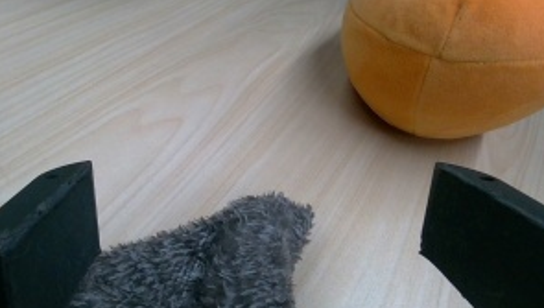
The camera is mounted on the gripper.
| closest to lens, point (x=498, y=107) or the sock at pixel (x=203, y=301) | the sock at pixel (x=203, y=301) |
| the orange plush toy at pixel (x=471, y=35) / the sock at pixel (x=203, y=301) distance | 15.9 cm |
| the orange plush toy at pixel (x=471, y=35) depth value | 18.6 cm |
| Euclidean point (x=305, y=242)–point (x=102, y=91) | 14.0 cm |
